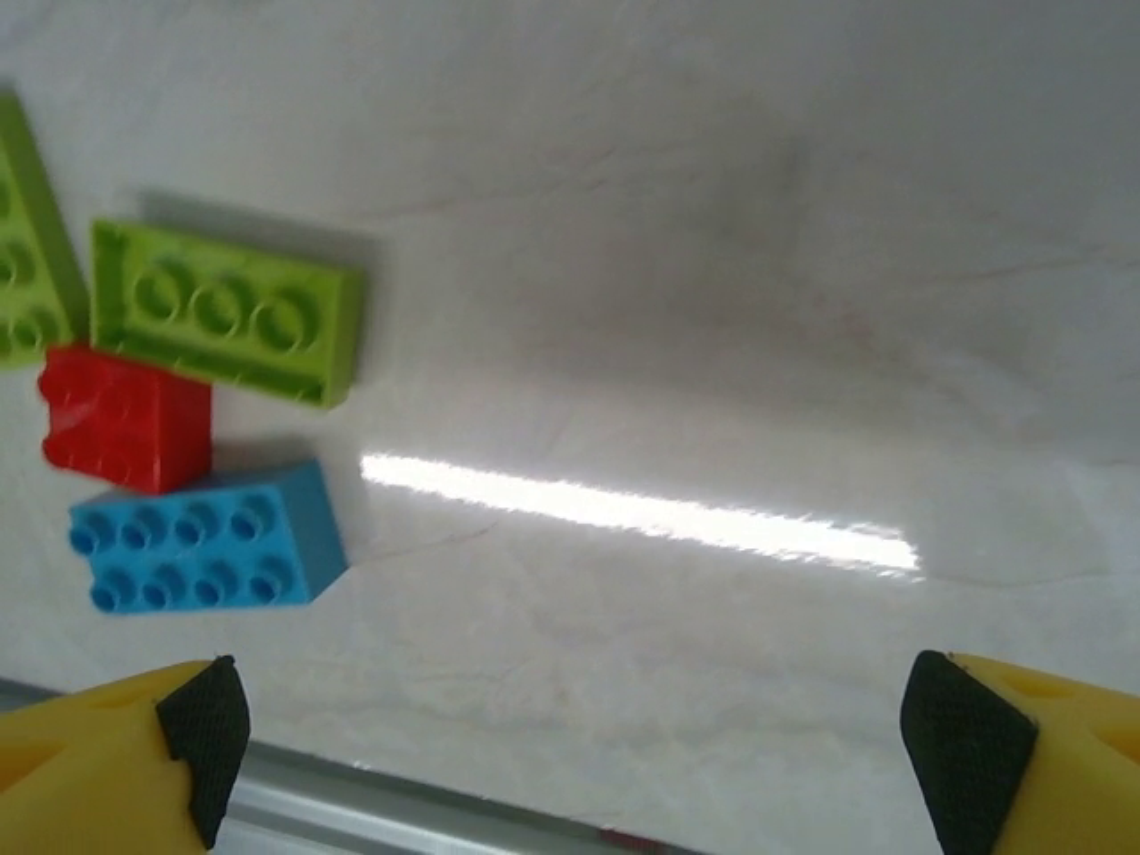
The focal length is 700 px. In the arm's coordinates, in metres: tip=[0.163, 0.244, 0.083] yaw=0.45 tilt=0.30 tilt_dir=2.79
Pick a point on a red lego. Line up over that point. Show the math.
Red lego: at (129, 428)
Spot straight below the gripper: (638, 504)
Offset right in the picture ≈ -0.120 m
Offset up in the picture ≈ 0.019 m
Picture right, in the arm's axes = (cos(yaw), sin(yaw)) = (cos(0.45), sin(0.45)) = (0.900, 0.435)
Picture up, in the arm's axes = (-sin(yaw), cos(yaw)) = (-0.435, 0.900)
Move = offset right * picture right + offset up * picture up = -0.120 * (0.900, 0.435) + 0.019 * (-0.435, 0.900) = (-0.116, -0.035) m
Target = tip + move = (0.163, 0.244) + (-0.116, -0.035) = (0.047, 0.209) m
Length of the move = sqrt((-0.116)^2 + (-0.035)^2) = 0.121 m
Lined up before the move (within 0.02 m)? 0.121 >= 0.02, so no
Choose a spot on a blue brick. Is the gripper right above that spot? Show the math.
Blue brick: at (236, 542)
Spot straight below the gripper: (638, 504)
Offset right in the picture ≈ -0.094 m
Offset up in the picture ≈ -0.008 m
Picture right, in the arm's axes = (cos(yaw), sin(yaw)) = (cos(0.45), sin(0.45)) = (0.900, 0.435)
Picture up, in the arm's axes = (-sin(yaw), cos(yaw)) = (-0.435, 0.900)
Move = offset right * picture right + offset up * picture up = -0.094 * (0.900, 0.435) + (-0.008) * (-0.435, 0.900) = (-0.081, -0.048) m
Target = tip + move = (0.163, 0.244) + (-0.081, -0.048) = (0.082, 0.196) m
Length of the move = sqrt((-0.081)^2 + (-0.048)^2) = 0.094 m
Lined up (within 0.02 m)? 0.094 >= 0.02, so no
